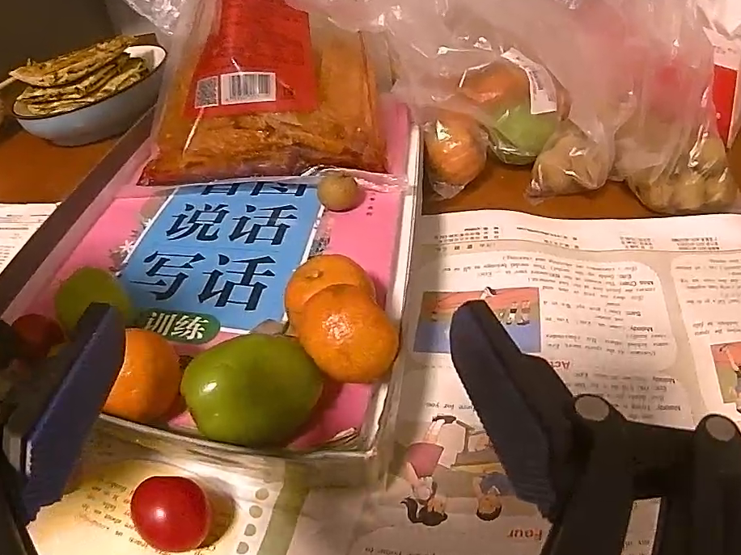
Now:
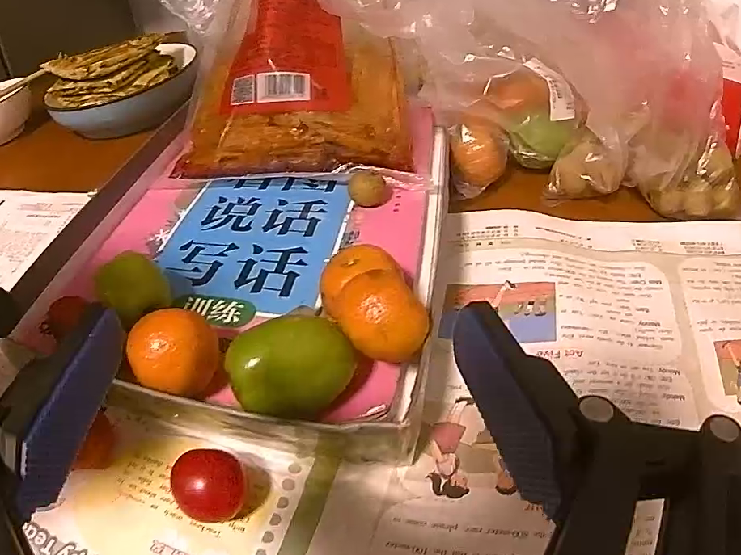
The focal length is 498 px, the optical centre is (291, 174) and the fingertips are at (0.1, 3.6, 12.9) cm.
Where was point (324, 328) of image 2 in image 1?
[288, 346]
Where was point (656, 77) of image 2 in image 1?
[643, 64]
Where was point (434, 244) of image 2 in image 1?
[408, 249]
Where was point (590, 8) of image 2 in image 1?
out of view
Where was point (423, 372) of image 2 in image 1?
[394, 393]
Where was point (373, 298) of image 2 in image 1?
[335, 317]
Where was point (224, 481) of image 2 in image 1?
[187, 509]
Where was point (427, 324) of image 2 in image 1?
[396, 341]
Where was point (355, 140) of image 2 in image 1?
[324, 140]
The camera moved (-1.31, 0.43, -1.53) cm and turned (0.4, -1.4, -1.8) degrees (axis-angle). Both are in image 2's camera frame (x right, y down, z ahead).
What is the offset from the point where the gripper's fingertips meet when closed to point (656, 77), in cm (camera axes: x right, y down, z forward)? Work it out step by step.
Match in image 1: (643, 64)
Lens distortion: too large to triangulate
Estimated depth ≈ 21.6 cm
Right of the camera ≈ 20.1 cm
Down from the camera ≈ -5.4 cm
From the fingertips = (right, down, depth) - fingertips = (20.1, -5.4, 21.6) - (0.1, 3.6, 12.9) = (20.0, -9.0, 8.7) cm
Between the fingers? no
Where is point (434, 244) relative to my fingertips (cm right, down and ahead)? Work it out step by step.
Match in image 1: (408, 249)
Lens distortion: too large to triangulate
Estimated depth ≈ 26.5 cm
Right of the camera ≈ 7.9 cm
Down from the camera ≈ 3.9 cm
From the fingertips = (right, down, depth) - fingertips = (7.9, 3.9, 26.5) - (0.1, 3.6, 12.9) = (7.8, 0.3, 13.6) cm
Between the fingers? no
